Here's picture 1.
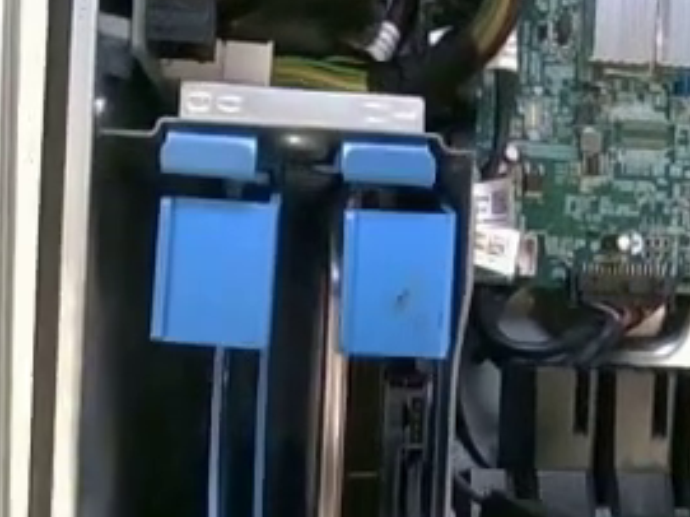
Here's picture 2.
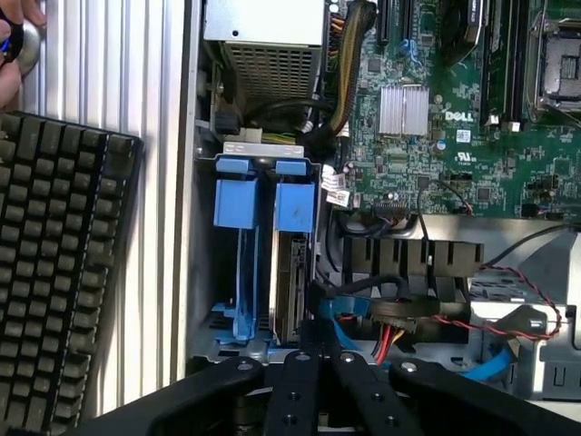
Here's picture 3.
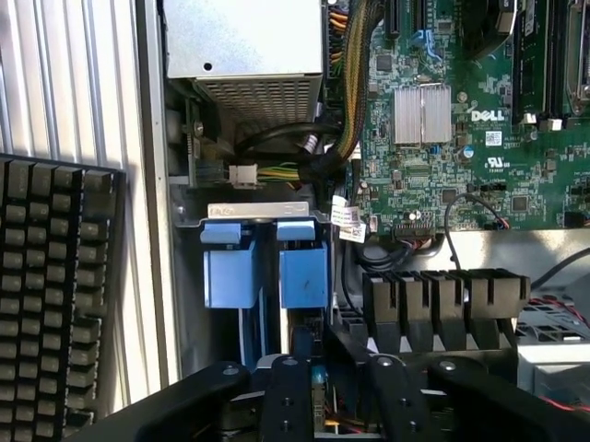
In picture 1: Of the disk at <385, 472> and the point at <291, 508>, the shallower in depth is the disk at <385, 472>.
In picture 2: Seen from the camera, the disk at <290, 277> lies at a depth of 20.8 cm.
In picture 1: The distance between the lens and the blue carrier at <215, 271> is 18.2 cm.
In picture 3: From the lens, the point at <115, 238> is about 30.9 cm away.
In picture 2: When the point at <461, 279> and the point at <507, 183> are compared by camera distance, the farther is the point at <507, 183>.
